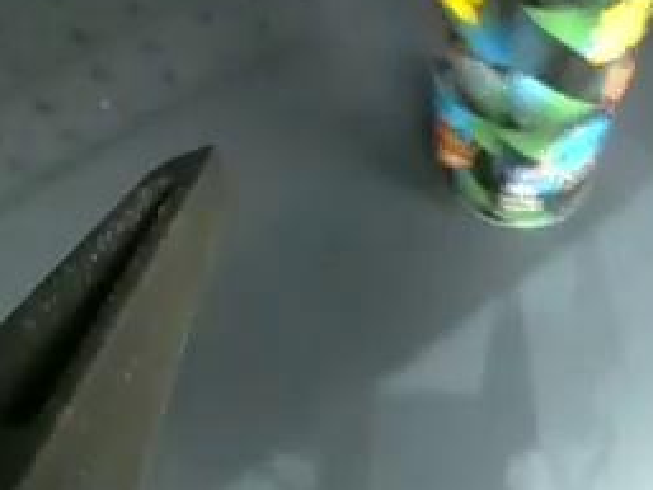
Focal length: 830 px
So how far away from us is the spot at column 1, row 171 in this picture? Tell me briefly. About 14.5 in from the camera.
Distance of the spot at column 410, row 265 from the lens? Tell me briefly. About 13.9 in.
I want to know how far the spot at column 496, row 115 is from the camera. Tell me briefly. Depth: 11.2 in.
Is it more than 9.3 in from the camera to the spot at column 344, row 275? Yes.
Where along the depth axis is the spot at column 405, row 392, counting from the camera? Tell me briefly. 13.0 in or so.
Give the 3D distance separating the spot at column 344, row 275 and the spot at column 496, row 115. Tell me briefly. About 4.1 in, straight-line.
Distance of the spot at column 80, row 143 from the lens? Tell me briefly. About 15.1 in.
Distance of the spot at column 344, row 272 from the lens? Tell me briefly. 14.0 in from the camera.
